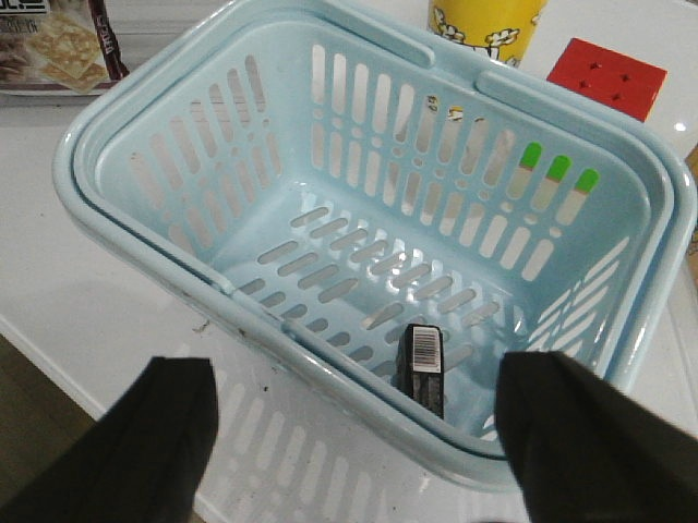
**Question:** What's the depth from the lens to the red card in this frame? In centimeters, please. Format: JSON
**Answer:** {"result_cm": 46.5}

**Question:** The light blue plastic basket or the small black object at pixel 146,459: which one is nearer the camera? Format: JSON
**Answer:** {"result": "small black object"}

